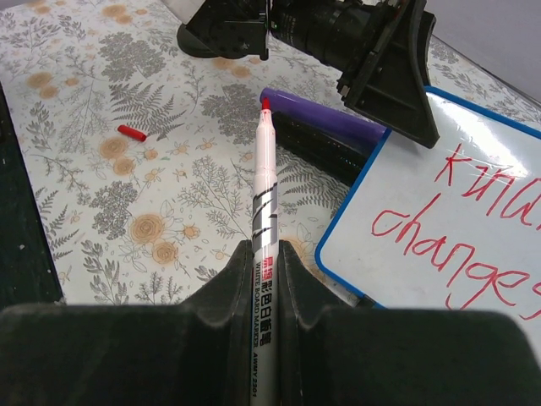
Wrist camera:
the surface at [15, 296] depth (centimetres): 36.1
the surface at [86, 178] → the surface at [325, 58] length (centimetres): 33.7
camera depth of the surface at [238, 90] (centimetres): 52.8
